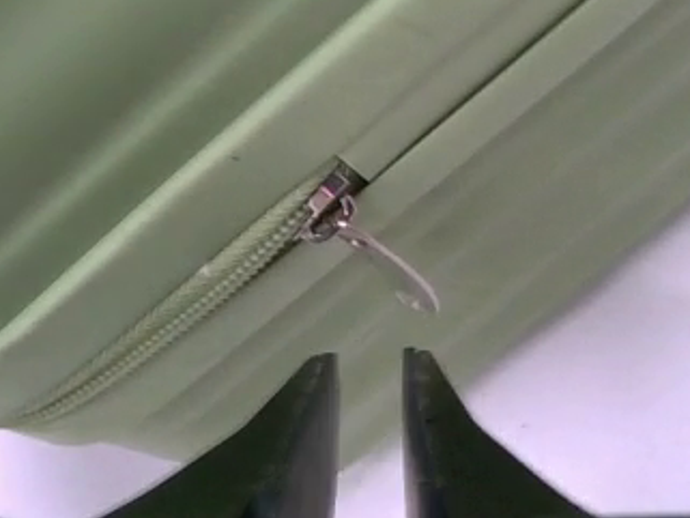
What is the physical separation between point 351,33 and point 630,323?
0.150 meters

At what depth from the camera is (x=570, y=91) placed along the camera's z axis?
16.5cm

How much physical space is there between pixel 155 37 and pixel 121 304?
4.8cm

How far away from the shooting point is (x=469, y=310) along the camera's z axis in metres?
0.211

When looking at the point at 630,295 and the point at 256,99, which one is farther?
the point at 630,295

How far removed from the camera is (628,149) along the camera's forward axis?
19.1cm

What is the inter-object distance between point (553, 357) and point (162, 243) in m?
0.146

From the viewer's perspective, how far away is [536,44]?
145 mm

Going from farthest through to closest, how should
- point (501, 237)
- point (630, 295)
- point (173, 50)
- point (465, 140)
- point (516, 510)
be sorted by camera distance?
point (630, 295) → point (501, 237) → point (465, 140) → point (173, 50) → point (516, 510)

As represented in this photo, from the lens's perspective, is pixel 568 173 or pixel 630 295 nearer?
pixel 568 173

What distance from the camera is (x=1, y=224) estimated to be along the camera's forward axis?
132 mm

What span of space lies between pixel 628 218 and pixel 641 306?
0.123 ft

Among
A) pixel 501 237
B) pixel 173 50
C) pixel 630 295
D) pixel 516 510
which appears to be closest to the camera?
pixel 516 510

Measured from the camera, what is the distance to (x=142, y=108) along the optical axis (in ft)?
0.415

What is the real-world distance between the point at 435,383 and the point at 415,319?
0.077 metres

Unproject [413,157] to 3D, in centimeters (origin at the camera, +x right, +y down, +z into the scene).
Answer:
(1.2, -1.8, 14.9)

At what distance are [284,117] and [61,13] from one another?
0.113ft

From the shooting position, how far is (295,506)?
9.2cm

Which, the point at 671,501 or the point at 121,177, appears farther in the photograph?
the point at 671,501

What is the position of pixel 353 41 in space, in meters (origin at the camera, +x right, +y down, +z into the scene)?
(0.001, -0.032, 0.126)

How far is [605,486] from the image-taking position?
8.94 inches

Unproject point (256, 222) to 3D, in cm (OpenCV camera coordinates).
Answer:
(-1.5, -0.6, 14.4)

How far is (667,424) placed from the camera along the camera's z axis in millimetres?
224
